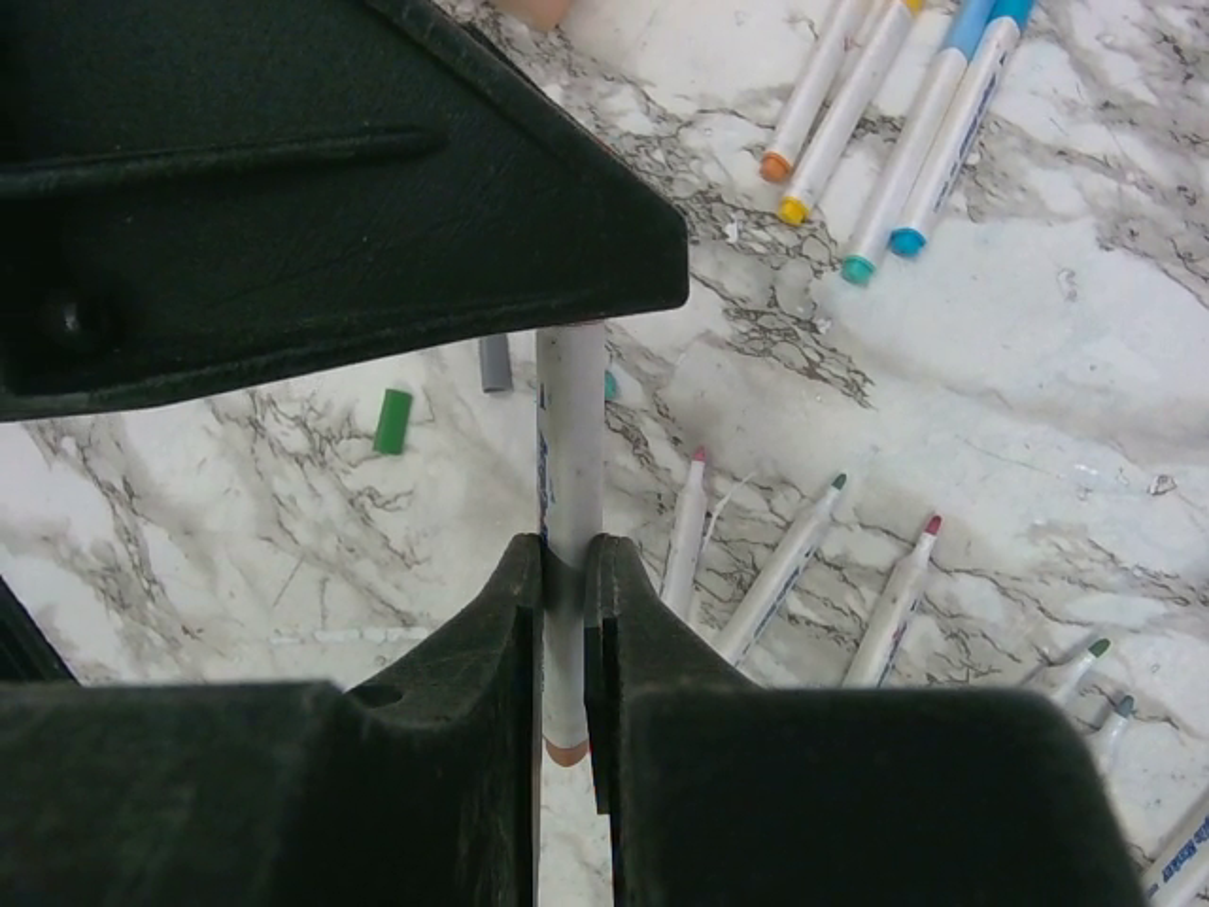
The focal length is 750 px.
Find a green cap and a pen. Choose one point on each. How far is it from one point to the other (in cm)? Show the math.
Green cap: pixel (391, 420), depth ≈ 34.8 cm
Pen: pixel (571, 454), depth ≈ 13.5 cm
Gap in the image plane ≈ 9.6 cm
Depth gap = 34.8 − 13.5 = 21.3 cm
Total distance = √(gap in the image plane² + depth gap²) = √(9.6² + 21.3²) = 23.4 cm
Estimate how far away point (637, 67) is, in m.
0.330
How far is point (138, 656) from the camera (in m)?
0.395
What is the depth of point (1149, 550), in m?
0.259
